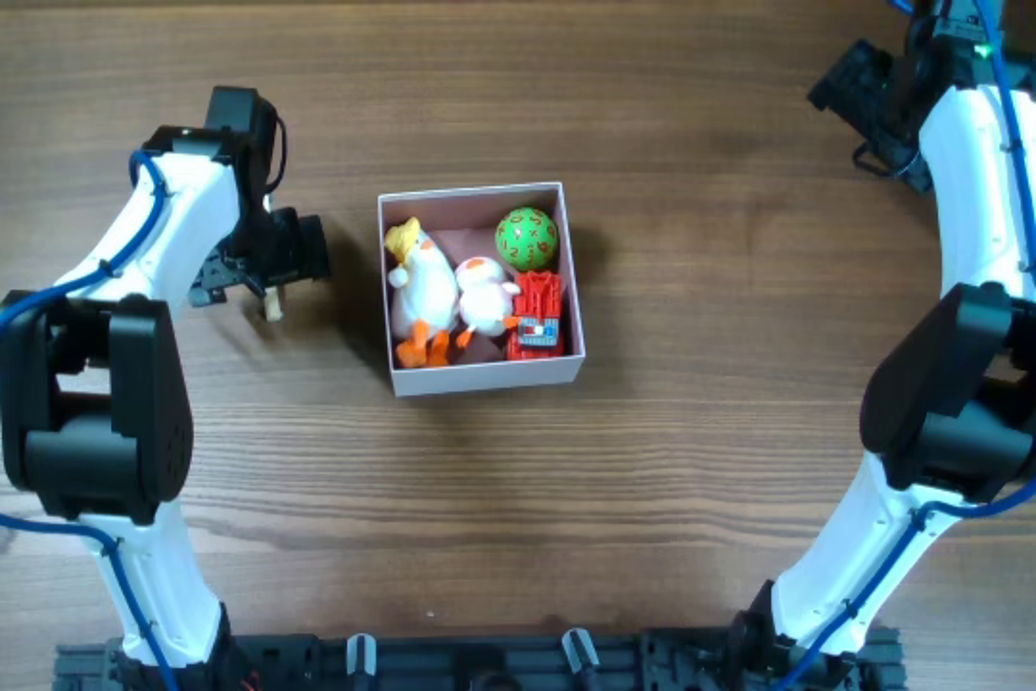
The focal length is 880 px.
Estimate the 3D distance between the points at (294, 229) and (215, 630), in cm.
36.7
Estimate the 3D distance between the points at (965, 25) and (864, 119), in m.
0.14
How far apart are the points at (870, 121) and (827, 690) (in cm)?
47.9
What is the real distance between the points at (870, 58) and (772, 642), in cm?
51.9
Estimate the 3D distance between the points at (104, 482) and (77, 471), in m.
0.02
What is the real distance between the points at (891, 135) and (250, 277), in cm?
57.7
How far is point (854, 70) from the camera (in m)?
0.80
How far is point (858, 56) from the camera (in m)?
0.79
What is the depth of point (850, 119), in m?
0.78
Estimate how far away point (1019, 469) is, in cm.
51.9
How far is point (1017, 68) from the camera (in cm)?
59.1
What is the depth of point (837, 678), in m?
0.68
